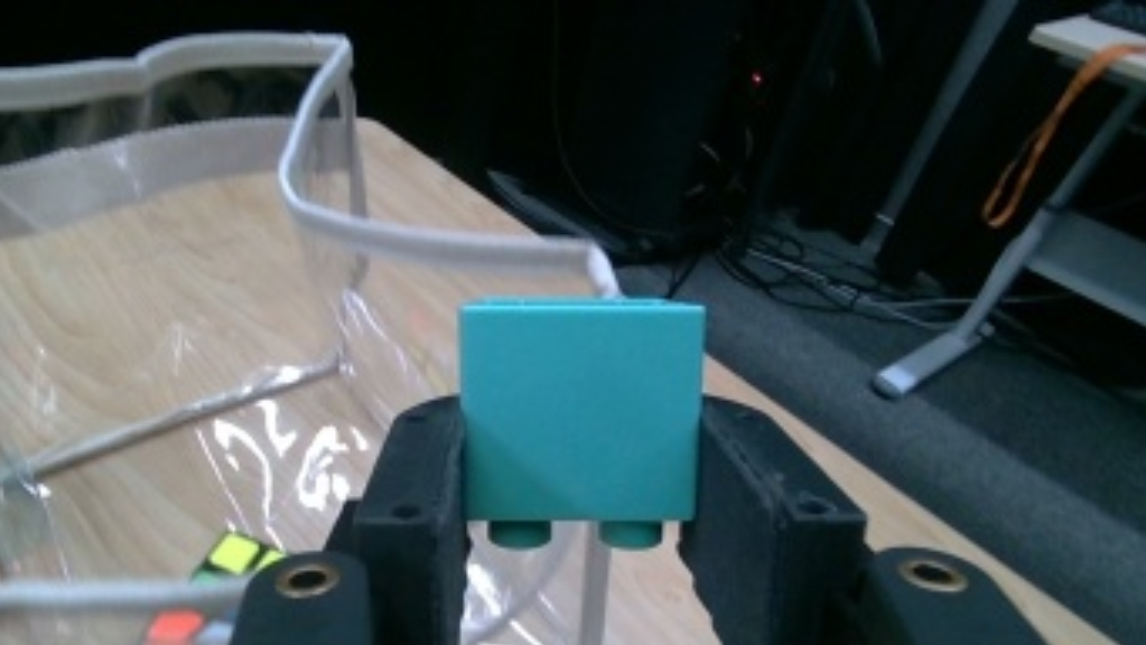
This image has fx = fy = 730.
width across the teal building block at pixel (579, 367)	1 inch
the teal building block at pixel (579, 367) distance to camera	4 inches
